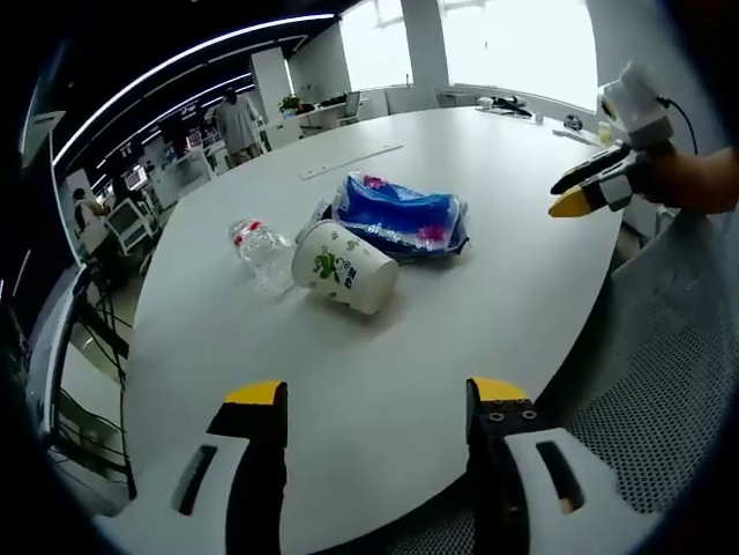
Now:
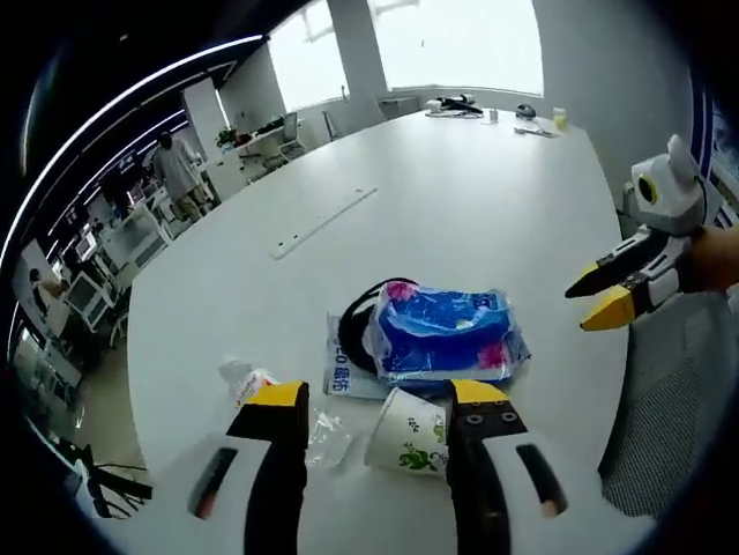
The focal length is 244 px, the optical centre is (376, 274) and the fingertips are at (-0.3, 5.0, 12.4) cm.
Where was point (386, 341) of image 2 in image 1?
[347, 199]
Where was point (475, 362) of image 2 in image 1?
[415, 232]
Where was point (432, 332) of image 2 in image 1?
[384, 199]
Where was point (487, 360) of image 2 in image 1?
[427, 234]
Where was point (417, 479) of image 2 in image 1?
[340, 309]
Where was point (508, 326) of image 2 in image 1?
[449, 208]
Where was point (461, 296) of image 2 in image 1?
[423, 195]
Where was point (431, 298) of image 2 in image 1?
[396, 189]
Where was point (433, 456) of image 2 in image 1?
[338, 261]
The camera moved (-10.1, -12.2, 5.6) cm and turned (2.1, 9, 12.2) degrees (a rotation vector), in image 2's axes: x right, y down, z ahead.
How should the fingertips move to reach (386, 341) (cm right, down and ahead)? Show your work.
In image 1: (347, 199)
Lens distortion: small
Without the rotation = (347, 199) rotated by (-2.1, -9, -12.2) degrees = (293, 218)
Shift in y = 218 - 341 = -123 px
Pixels from centre = 218 - 274 = -56 px
Depth = (focal length * move down - pixels from centre * move ahead) / shift = (244 * (-12.2) - (-56) * 5.6) / (-123) = (-2976.8 - (-313.6)) / (-123) = -2663.2 / (-123) = 21.7 cm
Right of the camera ~ 0.9 cm
Down from the camera ~ 6.2 cm
Offset = (right, down, depth) - fingertips = (0.9, 6.2, 21.7) - (-0.3, 5.0, 12.4) = (1.2, 1.2, 9.3) cm
Is that point where the fingertips would close? no
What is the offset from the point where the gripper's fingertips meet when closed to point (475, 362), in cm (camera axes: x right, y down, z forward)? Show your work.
In image 1: (415, 232)
Lens distortion: too large to triangulate
Estimated depth ~ 20.5 cm
Right of the camera ~ 9.2 cm
Down from the camera ~ 8.3 cm
Offset = (right, down, depth) - fingertips = (9.2, 8.3, 20.5) - (-0.3, 5.0, 12.4) = (9.5, 3.3, 8.1) cm
Is that point where the fingertips would close? no
